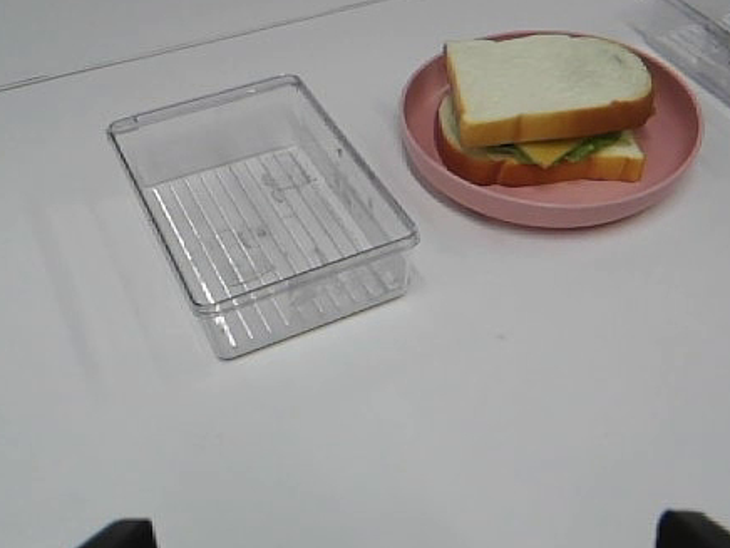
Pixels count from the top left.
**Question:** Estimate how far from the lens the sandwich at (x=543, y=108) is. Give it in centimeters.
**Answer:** 53.4 centimeters

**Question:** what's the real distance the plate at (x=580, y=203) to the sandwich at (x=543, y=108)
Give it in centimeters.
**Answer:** 6.7 centimeters

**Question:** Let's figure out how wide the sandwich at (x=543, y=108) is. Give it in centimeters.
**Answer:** 14.6 centimeters

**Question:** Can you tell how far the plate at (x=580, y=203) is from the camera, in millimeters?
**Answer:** 552 millimeters

